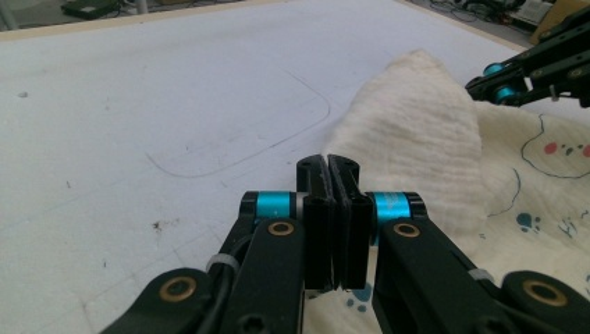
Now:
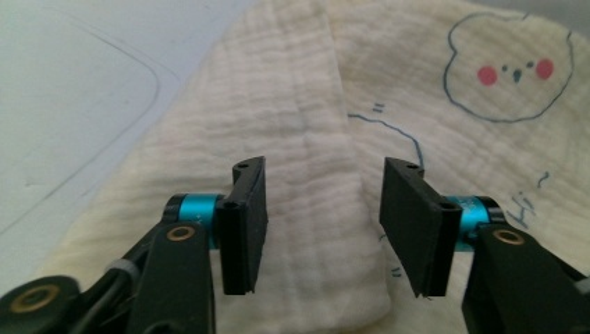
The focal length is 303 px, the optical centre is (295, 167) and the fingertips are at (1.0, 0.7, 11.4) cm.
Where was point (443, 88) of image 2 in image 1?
[520, 149]
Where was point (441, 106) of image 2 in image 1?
[517, 158]
